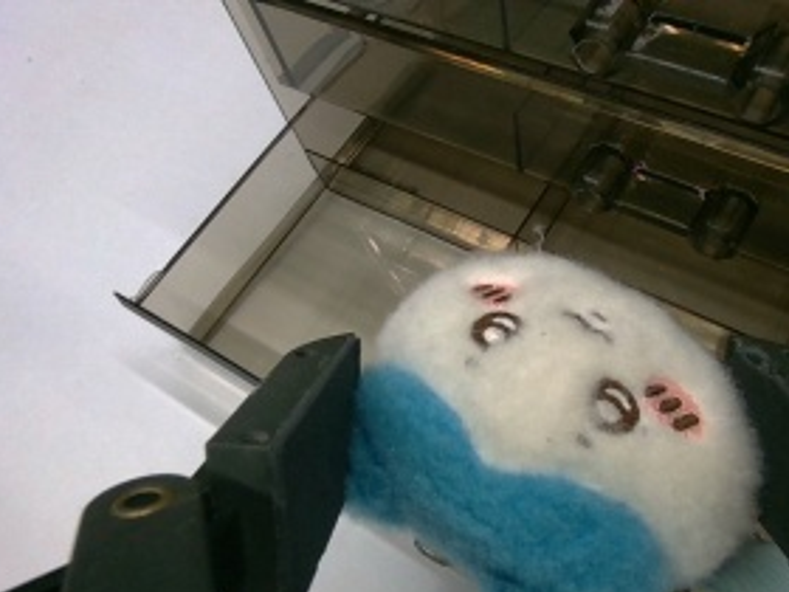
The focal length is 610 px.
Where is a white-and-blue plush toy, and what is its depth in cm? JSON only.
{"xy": [548, 452], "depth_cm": 7.1}
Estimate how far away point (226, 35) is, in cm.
24.6
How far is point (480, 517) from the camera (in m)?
0.072
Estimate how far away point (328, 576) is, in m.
0.146
